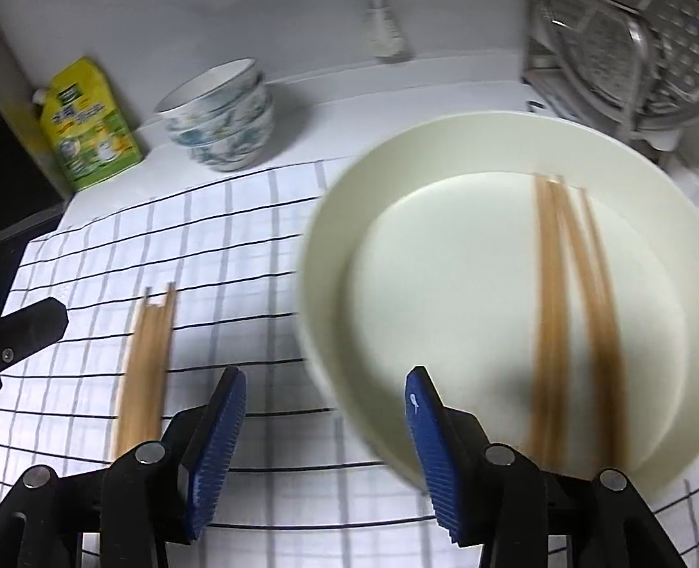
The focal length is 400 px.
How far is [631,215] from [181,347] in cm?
38.7

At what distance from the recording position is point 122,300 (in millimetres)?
337

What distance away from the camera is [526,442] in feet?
0.646

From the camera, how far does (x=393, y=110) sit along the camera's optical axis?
1.469ft

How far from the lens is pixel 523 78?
45.2 centimetres

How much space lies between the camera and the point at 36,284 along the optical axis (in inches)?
14.64

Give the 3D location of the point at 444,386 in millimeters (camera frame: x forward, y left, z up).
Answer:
(228, -58, -61)

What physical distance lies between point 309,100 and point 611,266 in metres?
0.402

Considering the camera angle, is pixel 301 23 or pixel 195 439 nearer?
pixel 195 439

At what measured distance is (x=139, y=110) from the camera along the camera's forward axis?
1.496ft

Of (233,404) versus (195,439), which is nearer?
(195,439)

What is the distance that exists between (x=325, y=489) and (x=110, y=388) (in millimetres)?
201

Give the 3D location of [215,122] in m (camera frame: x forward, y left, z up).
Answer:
(0.346, 0.128, 0.158)

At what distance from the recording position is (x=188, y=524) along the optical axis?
0.200 feet

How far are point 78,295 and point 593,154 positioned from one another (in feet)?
1.677

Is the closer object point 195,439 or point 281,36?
point 195,439

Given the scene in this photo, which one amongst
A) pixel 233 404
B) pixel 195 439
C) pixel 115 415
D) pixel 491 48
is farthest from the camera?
pixel 491 48

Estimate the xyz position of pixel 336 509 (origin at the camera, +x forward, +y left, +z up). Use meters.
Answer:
(0.214, 0.006, -0.138)

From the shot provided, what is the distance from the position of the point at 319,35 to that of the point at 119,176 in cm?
33.4

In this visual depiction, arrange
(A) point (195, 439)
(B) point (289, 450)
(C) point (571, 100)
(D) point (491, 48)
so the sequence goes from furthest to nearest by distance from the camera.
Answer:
(D) point (491, 48)
(C) point (571, 100)
(B) point (289, 450)
(A) point (195, 439)

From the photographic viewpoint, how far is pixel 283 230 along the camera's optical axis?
35.2 centimetres

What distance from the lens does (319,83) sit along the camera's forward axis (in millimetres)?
460

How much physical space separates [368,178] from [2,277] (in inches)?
21.32
